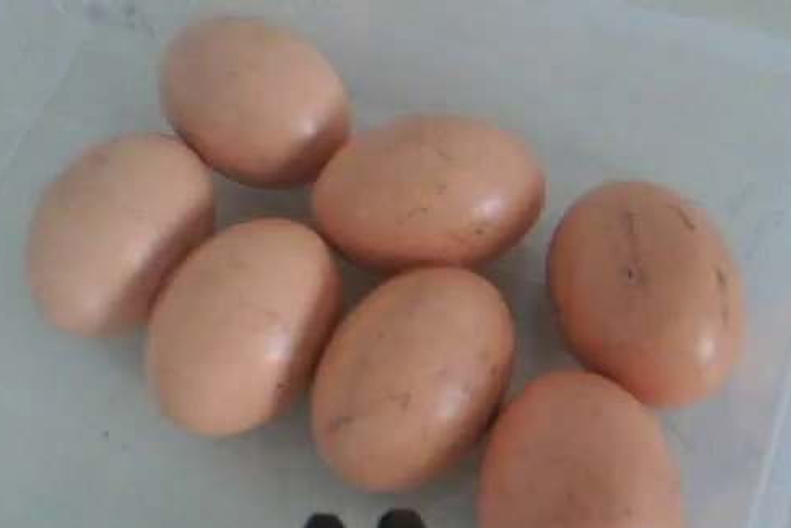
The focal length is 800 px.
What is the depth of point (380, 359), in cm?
17.4
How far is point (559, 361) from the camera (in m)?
0.214
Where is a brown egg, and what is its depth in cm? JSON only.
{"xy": [645, 276], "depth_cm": 17.5}
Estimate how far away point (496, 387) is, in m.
0.175
